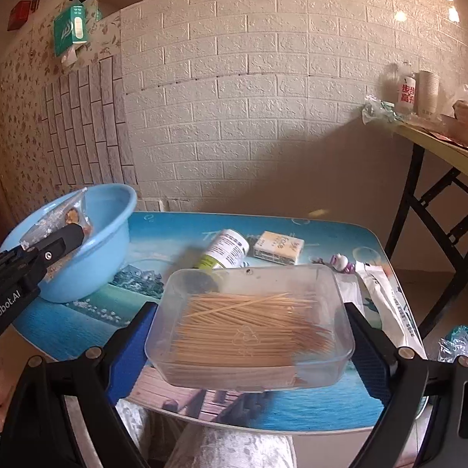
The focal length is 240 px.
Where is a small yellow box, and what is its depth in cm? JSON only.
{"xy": [279, 246], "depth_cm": 33.1}
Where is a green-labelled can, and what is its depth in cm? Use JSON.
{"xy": [228, 249], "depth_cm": 28.7}
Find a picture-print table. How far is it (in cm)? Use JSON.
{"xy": [69, 331], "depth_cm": 21.4}
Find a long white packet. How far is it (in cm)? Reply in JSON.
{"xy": [386, 300], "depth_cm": 23.6}
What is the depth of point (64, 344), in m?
0.197
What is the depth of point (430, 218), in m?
0.514
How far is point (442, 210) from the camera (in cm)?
73.5
